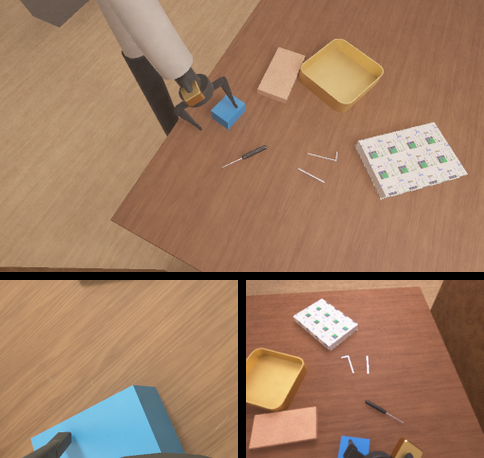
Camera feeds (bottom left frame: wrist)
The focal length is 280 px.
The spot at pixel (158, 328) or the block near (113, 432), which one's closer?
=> The block near (113, 432).
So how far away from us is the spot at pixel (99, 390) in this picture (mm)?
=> 219 mm.
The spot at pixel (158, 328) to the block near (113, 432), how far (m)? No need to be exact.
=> 0.08 m.
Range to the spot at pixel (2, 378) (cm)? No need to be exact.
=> 26 cm.
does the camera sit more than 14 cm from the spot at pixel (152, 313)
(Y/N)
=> Y.
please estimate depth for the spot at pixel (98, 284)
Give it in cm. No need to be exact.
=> 23 cm.
